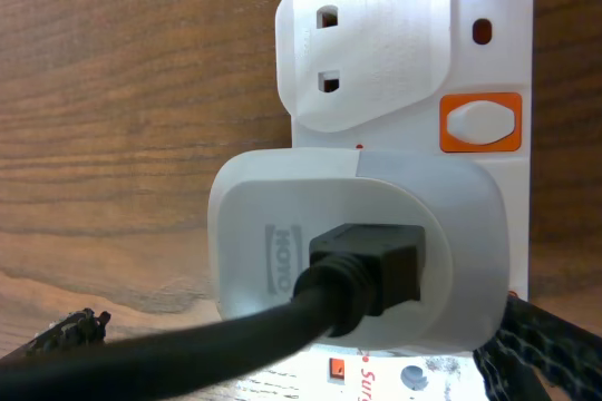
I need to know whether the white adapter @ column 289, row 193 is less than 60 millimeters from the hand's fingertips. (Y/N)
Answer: Y
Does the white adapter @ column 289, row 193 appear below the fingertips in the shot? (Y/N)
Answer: N
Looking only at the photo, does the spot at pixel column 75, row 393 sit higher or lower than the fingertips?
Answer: lower
